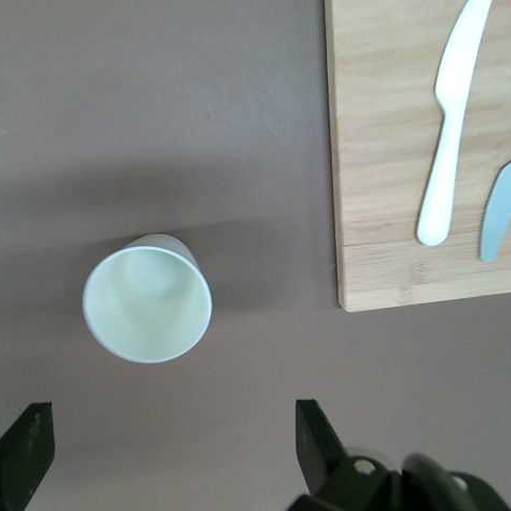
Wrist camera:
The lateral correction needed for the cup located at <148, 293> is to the left.
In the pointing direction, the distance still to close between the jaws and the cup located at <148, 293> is 0.163 meters.
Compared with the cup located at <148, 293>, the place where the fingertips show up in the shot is lower.
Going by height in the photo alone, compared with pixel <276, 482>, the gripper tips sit higher.
